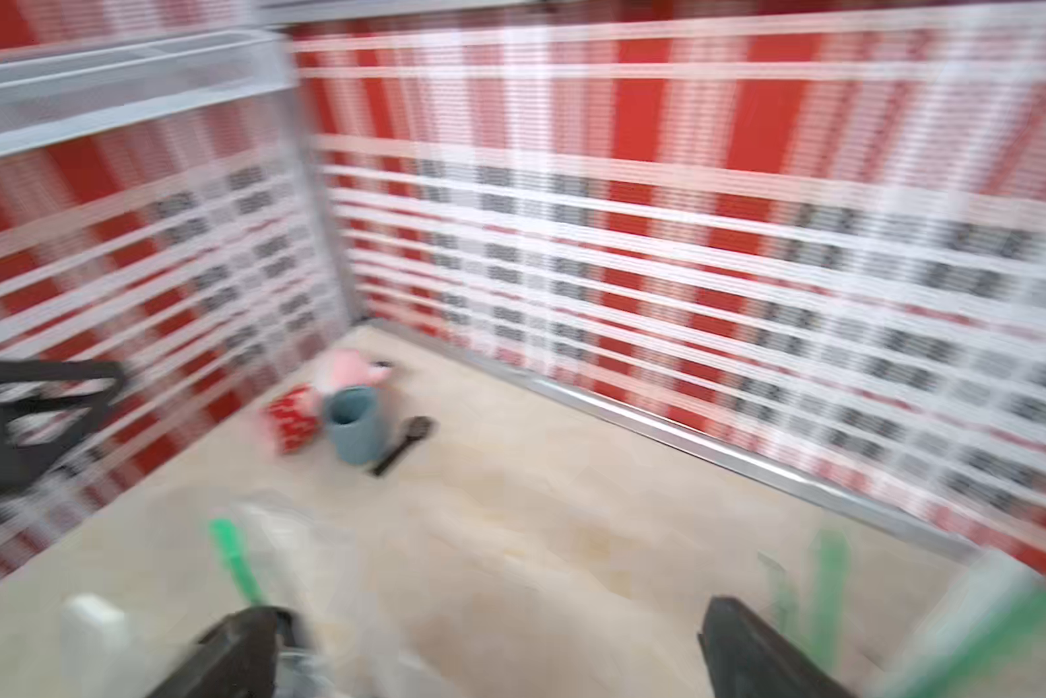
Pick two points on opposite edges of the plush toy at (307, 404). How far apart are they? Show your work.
Real span ≈ 15.6 cm
Edges: (272, 433), (365, 357)
Span in the image = √((365 - 272)² + (433 - 357)²) = 120 px
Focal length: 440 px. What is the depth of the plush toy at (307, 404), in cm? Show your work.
Depth = focal length · real span / span in the image = 440 · 15.6 / 120 = 57.2 cm
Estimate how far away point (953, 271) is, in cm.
37.7
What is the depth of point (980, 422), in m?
0.427
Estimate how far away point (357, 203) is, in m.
0.753
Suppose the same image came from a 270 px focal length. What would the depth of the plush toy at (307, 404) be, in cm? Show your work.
Depth = focal length · real span / span in the image = 270 · 15.6 / 120 = 35.1 cm
